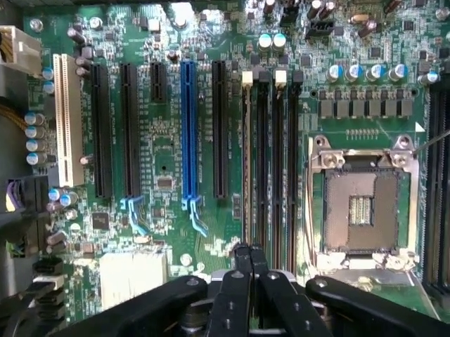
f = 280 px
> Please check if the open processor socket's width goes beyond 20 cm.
No.
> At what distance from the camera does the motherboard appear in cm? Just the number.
19.2
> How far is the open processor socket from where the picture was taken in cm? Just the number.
18.8
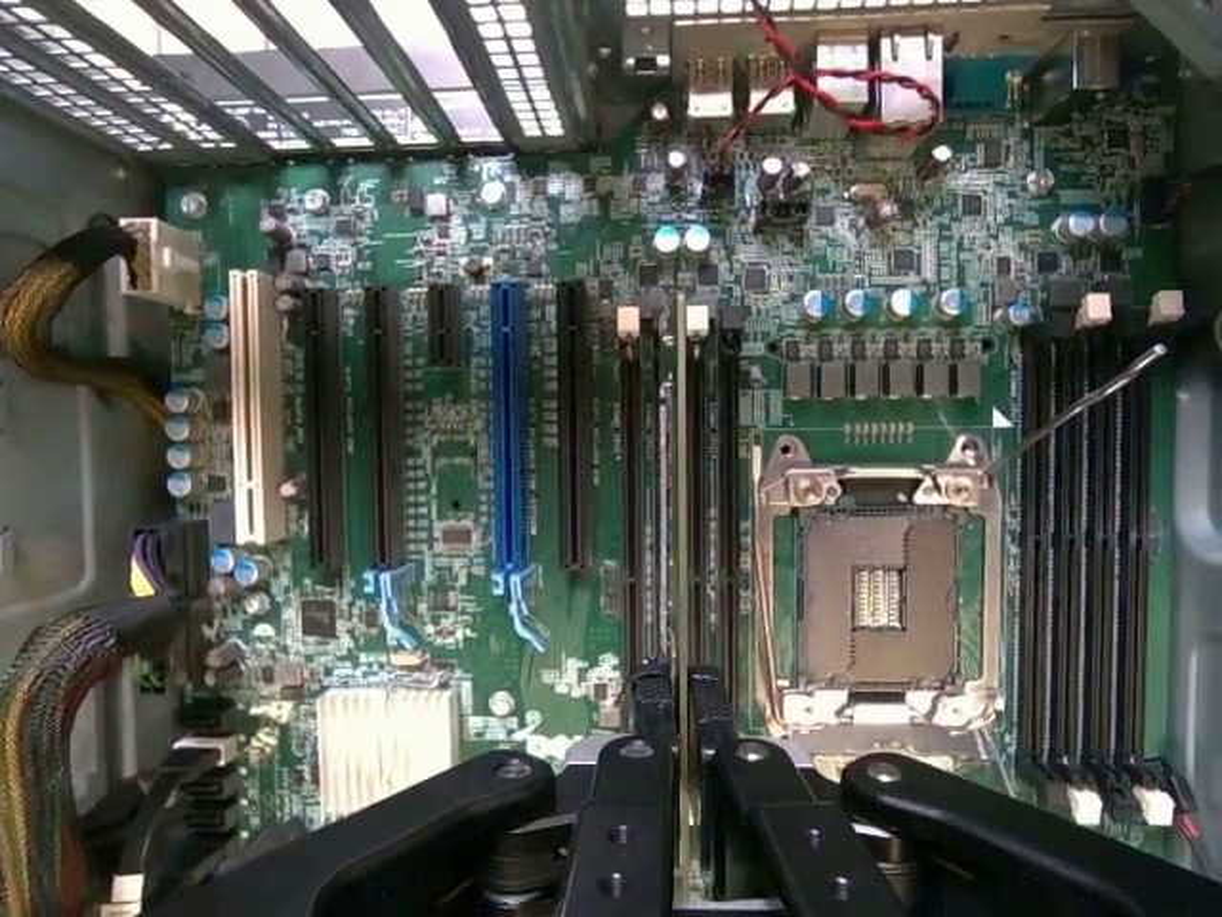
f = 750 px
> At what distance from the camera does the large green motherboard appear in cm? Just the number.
24.5
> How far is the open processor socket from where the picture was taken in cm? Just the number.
23.6
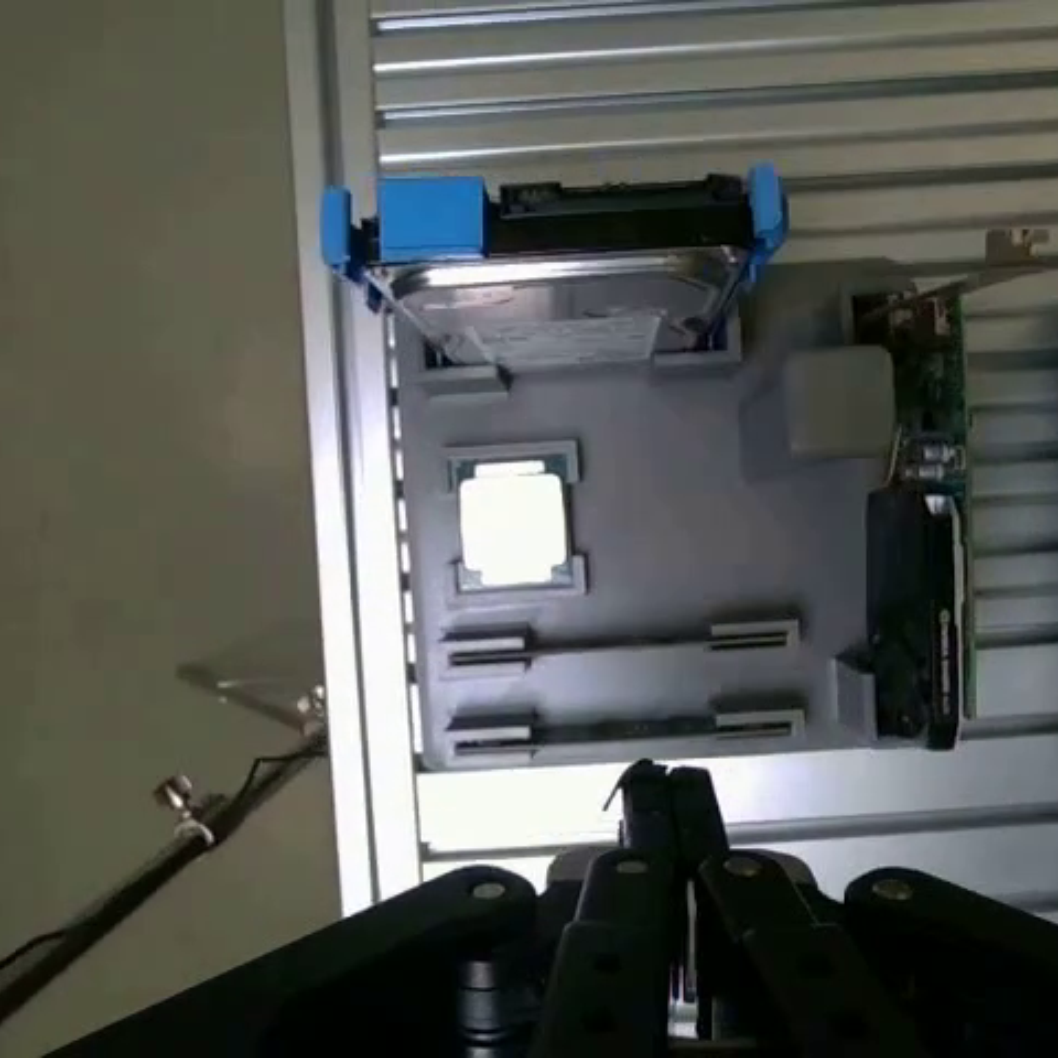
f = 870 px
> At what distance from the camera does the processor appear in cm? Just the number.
35.1
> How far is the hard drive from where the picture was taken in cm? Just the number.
24.2
